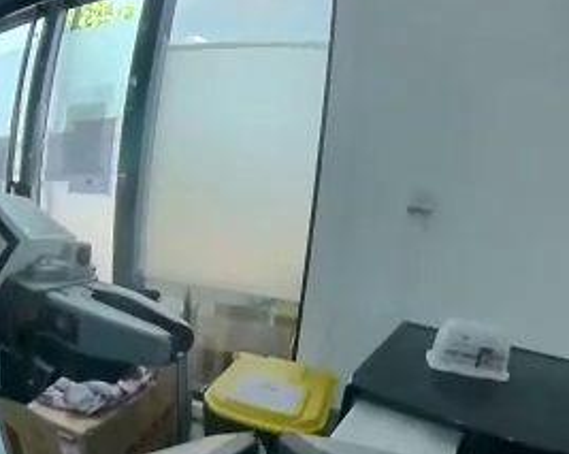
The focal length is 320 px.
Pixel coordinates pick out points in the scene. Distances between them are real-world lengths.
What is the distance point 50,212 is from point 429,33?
2103mm

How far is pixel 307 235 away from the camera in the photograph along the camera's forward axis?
57.12 inches

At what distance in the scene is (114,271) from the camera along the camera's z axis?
5.158 feet

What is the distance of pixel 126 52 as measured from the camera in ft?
5.186

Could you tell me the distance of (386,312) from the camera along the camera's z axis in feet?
3.694

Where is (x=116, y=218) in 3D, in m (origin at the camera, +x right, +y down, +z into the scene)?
(-0.880, -0.064, 1.573)

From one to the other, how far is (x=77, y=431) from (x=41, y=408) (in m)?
0.173

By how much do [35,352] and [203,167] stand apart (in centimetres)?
143.2

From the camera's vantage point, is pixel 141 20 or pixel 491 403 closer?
pixel 491 403

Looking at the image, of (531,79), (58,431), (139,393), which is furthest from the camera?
(531,79)

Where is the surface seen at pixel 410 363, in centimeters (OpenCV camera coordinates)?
(25.6, 26.7, 58.2)

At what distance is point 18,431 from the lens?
0.725 meters

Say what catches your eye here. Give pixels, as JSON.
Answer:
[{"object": "machine", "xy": [559, 423]}]

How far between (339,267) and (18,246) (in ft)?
3.456

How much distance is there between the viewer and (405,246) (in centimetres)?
111.7

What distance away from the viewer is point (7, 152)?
66.01 inches

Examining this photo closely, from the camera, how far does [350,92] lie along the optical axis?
113.9 cm

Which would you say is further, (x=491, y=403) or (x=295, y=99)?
(x=295, y=99)
